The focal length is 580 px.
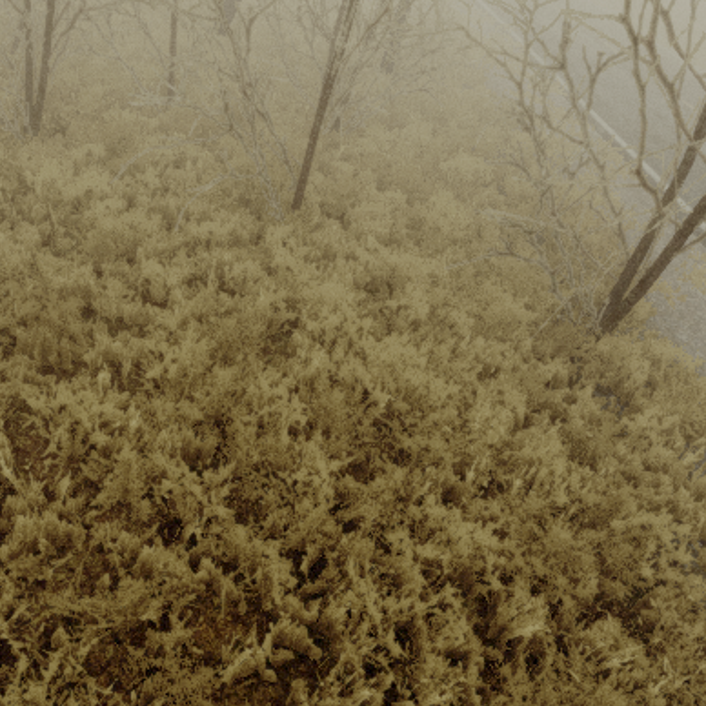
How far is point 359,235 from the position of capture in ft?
24.5

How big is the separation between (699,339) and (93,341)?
7.31 m

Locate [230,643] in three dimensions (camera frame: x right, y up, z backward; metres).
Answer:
(-0.83, -1.87, -4.06)

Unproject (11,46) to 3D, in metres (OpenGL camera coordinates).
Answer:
(-5.57, 5.00, -8.46)

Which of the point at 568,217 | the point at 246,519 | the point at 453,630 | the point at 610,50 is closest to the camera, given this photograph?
the point at 453,630

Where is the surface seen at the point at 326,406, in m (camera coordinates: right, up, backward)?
(-0.25, -0.43, -5.18)

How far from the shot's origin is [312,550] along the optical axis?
432 cm

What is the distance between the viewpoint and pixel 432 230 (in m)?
7.54

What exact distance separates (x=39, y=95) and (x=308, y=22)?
926 centimetres

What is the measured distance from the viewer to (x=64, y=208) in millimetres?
6238

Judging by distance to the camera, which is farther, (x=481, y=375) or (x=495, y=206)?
(x=495, y=206)

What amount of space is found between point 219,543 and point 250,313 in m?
2.43

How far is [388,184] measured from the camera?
8.55 m

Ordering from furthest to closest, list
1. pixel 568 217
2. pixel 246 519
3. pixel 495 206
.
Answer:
pixel 495 206, pixel 568 217, pixel 246 519

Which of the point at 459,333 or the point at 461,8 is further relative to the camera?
the point at 461,8

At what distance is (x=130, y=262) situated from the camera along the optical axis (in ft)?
20.4

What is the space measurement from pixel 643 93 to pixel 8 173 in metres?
6.29

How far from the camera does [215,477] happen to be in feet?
14.1

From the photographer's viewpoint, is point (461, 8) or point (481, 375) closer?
point (481, 375)

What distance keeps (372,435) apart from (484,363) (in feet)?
5.31

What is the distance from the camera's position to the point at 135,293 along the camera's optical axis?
19.4 feet

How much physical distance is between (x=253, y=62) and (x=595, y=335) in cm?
765

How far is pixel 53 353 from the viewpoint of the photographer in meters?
4.93
